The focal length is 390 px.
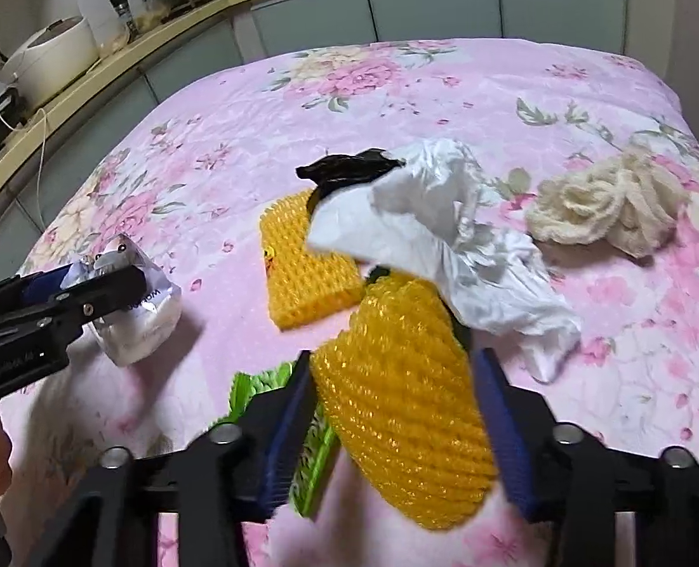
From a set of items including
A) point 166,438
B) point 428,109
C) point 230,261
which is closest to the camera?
point 166,438

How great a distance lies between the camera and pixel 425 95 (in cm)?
31.4

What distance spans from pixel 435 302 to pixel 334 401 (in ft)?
0.144

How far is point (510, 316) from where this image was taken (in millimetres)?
137

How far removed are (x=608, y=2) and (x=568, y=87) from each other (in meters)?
0.889

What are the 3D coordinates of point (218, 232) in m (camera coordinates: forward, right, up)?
(0.263, -0.093, 0.035)

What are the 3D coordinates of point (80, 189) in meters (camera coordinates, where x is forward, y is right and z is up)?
(0.409, -0.353, 0.113)

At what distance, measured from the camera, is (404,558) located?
0.114 m

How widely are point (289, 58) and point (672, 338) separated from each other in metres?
0.514

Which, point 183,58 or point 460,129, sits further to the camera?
point 183,58

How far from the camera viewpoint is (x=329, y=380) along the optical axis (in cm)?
11.7

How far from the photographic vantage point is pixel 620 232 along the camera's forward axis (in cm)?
15.4

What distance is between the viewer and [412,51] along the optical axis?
0.380 meters

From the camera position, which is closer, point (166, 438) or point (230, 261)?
point (166, 438)

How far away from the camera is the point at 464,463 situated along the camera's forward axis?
115 mm

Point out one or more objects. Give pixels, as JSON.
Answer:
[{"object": "white crumpled paper", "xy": [452, 242]}, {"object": "yellow foam fruit net", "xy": [414, 407]}]

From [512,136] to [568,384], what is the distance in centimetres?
18.7

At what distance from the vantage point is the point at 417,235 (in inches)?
5.13
